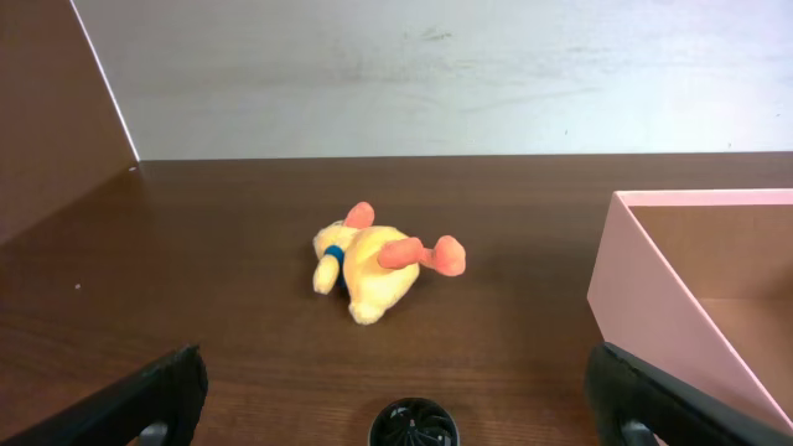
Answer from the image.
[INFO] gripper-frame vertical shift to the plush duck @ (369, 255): down: 3.6 inches
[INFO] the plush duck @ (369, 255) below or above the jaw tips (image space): above
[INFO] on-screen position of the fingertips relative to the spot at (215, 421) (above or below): above
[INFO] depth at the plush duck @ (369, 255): 12.6 inches
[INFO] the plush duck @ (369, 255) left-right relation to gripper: left
